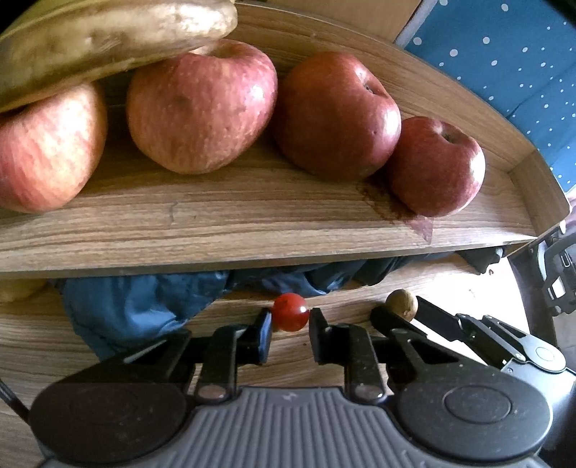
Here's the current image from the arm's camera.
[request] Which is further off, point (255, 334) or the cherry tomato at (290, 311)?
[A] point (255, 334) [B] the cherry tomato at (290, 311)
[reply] B
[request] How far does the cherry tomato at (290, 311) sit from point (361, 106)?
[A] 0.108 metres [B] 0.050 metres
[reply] A
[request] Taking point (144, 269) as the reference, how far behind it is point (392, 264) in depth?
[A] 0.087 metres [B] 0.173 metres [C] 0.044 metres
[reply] A
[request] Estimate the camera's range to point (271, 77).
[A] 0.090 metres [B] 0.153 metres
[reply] A
